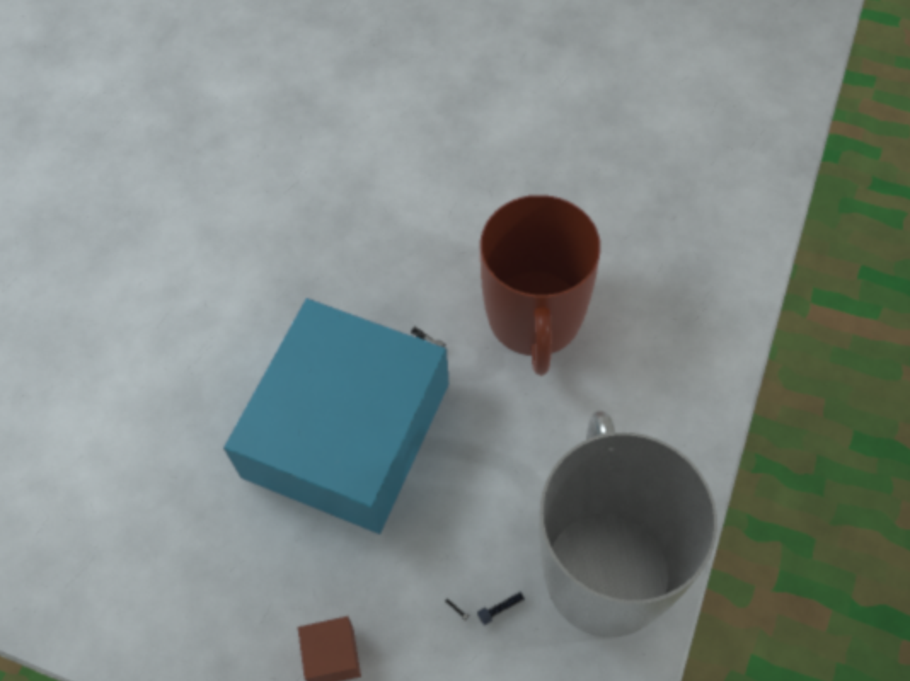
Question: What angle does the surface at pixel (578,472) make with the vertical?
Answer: 3 degrees.

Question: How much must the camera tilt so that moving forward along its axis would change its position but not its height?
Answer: 63 degrees.

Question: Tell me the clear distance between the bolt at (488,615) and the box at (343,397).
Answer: 8 cm.

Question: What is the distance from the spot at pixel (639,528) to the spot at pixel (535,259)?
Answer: 19 cm.

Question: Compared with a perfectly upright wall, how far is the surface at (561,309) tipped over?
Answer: 1 degree.

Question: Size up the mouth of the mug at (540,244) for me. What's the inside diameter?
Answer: 7 cm.

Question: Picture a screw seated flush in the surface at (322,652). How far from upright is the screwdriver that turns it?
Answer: 0 degrees.

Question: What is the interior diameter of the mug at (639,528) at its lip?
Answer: 9 cm.

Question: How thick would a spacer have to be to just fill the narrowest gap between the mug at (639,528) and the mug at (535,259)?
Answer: 5 cm.

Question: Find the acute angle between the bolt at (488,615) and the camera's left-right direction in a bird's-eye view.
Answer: 28 degrees.

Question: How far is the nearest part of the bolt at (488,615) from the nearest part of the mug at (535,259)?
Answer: 13 cm.

